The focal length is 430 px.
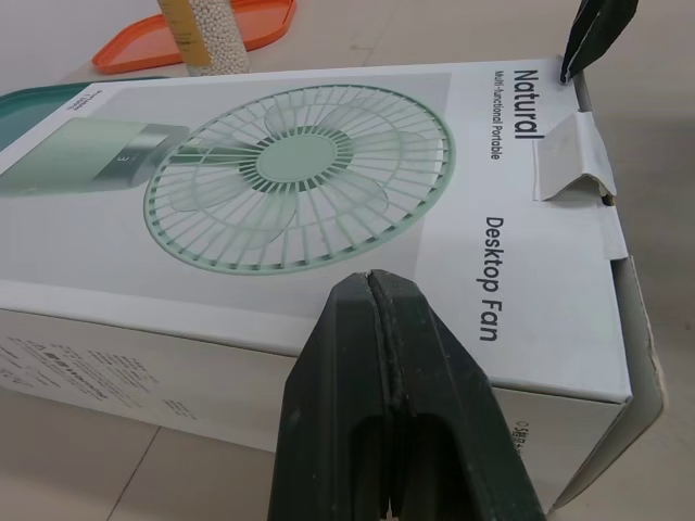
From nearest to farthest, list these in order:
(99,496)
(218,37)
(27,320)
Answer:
(27,320), (99,496), (218,37)

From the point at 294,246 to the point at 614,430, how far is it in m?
0.091

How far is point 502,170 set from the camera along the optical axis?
0.444 feet

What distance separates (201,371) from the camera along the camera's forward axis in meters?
0.123

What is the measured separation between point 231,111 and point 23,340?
117mm

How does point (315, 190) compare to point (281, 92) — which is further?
point (281, 92)

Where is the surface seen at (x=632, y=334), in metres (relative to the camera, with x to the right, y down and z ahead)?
(0.062, 0.017, 0.093)

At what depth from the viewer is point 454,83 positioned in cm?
17.7

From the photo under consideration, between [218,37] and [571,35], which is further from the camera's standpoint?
[218,37]

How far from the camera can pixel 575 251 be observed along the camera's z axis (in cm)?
10.9

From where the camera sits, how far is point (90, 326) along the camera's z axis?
0.388ft

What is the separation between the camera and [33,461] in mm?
177

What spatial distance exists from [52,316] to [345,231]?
0.087 meters

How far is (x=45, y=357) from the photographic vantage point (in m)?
0.151

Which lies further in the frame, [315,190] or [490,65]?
[490,65]

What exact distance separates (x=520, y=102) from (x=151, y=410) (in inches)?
7.29

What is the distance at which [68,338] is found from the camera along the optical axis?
13.0cm

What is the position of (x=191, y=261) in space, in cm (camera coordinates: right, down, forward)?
(-4.7, 0.1, 12.6)

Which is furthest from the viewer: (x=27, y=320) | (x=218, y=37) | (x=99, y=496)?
(x=218, y=37)

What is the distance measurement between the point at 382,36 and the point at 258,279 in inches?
15.52

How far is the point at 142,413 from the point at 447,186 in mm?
148

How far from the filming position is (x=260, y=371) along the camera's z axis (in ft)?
0.370

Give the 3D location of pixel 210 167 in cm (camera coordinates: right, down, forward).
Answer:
(-5.2, -3.3, 15.8)
